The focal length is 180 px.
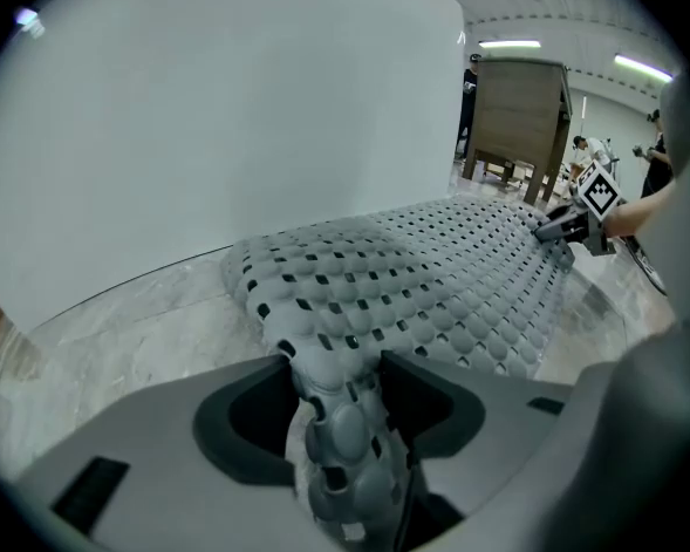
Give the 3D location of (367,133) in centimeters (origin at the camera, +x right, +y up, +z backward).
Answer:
(4.1, 25.2, -25.7)

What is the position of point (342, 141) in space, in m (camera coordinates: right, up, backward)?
(-0.002, 0.224, -0.248)

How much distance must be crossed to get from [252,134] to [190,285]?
228 mm

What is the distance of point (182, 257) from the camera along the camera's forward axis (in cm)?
22.0

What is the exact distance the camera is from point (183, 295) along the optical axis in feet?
0.592

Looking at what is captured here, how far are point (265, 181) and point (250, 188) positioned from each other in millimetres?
25

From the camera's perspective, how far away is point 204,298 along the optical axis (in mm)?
182

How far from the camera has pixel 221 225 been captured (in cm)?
23.1

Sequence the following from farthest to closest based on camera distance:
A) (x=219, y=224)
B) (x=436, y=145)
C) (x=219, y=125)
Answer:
(x=436, y=145) → (x=219, y=224) → (x=219, y=125)

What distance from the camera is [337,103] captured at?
20.9cm

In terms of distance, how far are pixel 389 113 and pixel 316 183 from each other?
0.652ft

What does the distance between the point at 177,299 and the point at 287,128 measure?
0.929 feet

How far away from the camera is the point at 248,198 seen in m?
0.232

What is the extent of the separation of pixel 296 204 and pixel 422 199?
305 mm

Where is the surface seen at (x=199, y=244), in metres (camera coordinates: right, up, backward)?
(-0.228, 0.048, -0.226)

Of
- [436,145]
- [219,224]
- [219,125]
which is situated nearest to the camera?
[219,125]

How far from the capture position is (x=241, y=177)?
0.211 meters

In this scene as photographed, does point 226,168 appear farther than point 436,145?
No

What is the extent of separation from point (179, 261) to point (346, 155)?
33.5cm

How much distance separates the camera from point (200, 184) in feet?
0.612

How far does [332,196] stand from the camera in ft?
0.961

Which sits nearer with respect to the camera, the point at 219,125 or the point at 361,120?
the point at 219,125
